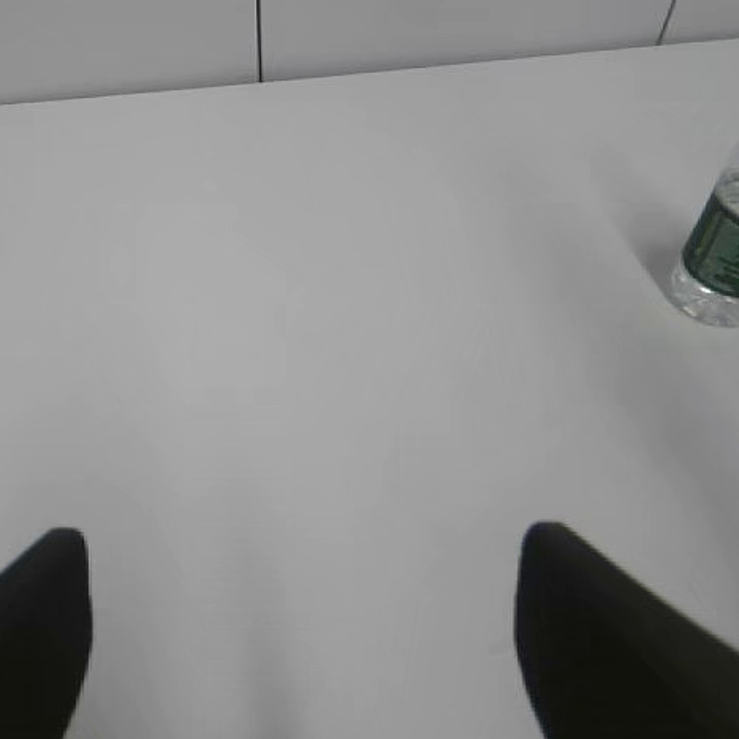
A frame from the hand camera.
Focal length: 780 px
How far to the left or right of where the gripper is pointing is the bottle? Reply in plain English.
Roughly 25.8 cm to the right.
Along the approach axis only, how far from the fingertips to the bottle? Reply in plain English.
About 35.1 cm.
